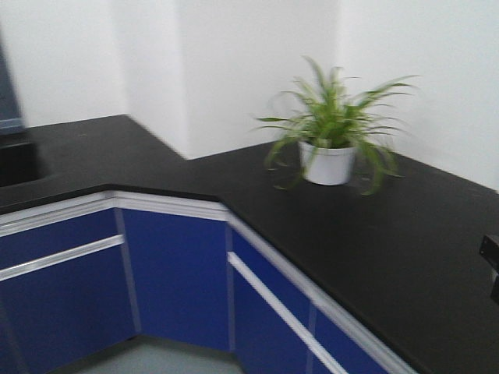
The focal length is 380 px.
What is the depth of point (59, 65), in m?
1.681
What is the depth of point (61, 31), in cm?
164.3
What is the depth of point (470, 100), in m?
1.183
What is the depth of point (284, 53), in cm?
141.8
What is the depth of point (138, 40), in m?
1.625
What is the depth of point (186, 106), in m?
1.328
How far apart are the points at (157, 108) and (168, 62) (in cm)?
27.1
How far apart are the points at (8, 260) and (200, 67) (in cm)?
84.3
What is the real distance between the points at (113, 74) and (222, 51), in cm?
76.8
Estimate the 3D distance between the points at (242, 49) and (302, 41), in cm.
27.2
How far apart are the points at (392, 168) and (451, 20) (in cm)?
47.9
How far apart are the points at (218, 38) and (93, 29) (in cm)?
76.9
